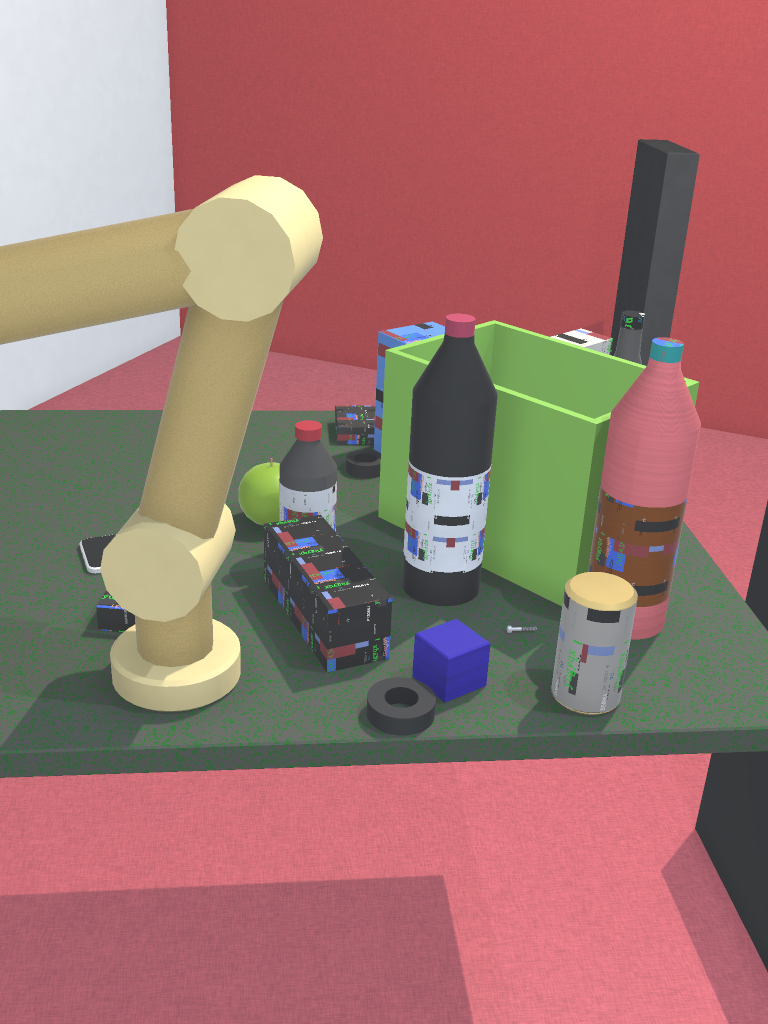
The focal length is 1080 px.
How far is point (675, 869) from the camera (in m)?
2.093
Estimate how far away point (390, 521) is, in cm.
136.1
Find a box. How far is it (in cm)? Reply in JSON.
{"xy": [327, 593], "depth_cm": 106.0}
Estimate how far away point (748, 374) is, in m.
4.046
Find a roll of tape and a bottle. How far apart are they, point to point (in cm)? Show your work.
Roll of tape: pixel (398, 716), depth ≈ 97.6 cm
Bottle: pixel (647, 484), depth ≈ 106.3 cm
Gap across the image ≈ 32.4 cm
Depth gap = 106.3 - 97.6 = 8.7 cm
Distance = √(gap across the image² + depth gap²) = √(32.4² + 8.7²) = 33.5 cm
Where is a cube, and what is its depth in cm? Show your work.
Position in the image: (451, 659)
Edges: (448, 700), (454, 619)
Size in the image = √((454 - 448)² + (700 - 619)²) = 81 px
Actual size ≈ 8.1 cm
Depth = focal length · actual size / size in the image = 1080 · 8.1 / 81 = 108.0 cm
